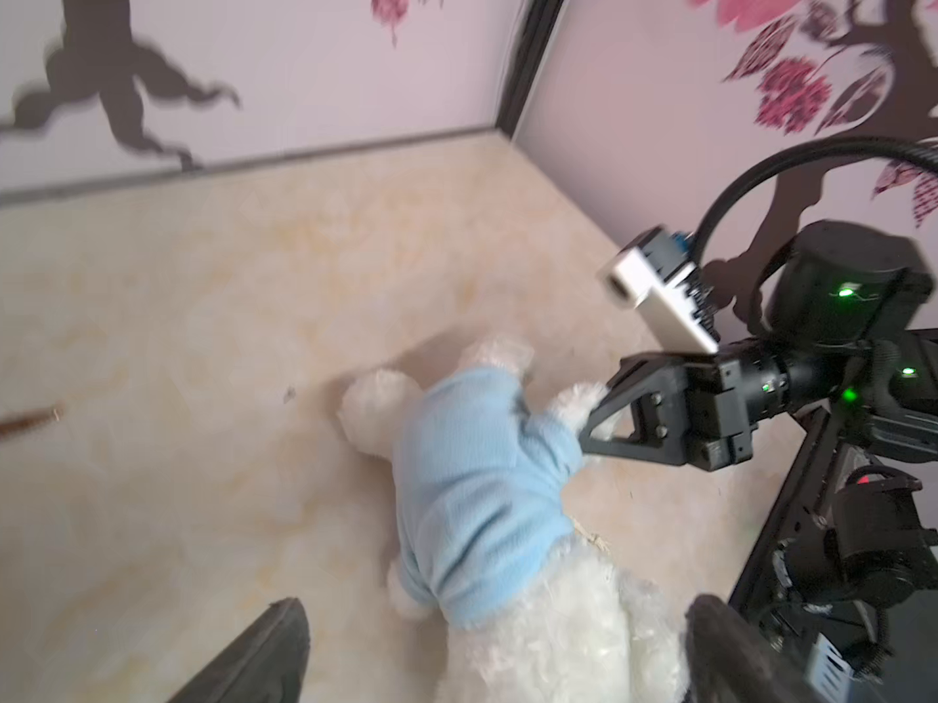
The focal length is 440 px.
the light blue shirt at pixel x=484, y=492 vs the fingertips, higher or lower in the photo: Higher.
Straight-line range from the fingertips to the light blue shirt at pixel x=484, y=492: 17 cm.
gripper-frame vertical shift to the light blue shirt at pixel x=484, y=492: Down 9 cm.
